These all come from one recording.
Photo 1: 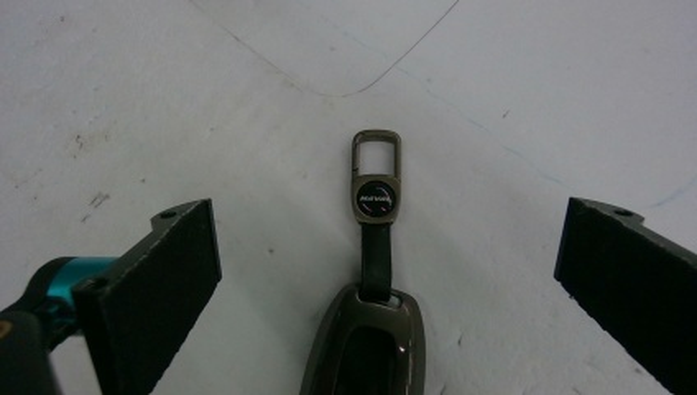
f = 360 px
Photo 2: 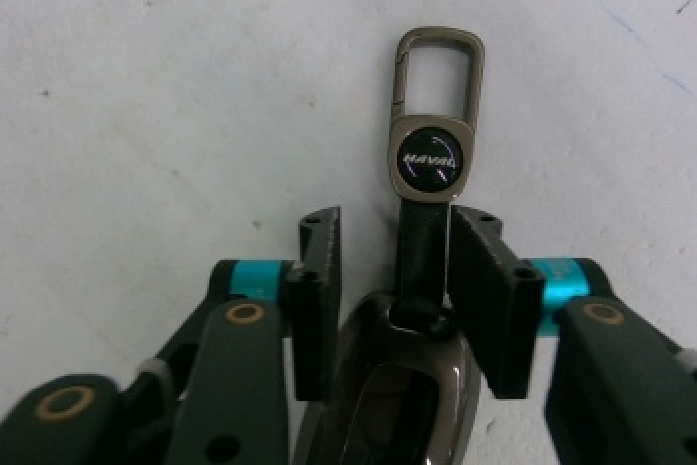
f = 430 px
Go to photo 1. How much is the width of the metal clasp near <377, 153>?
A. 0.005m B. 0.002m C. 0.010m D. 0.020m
D. 0.020m
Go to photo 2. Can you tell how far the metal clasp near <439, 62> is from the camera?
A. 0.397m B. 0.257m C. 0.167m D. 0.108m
D. 0.108m
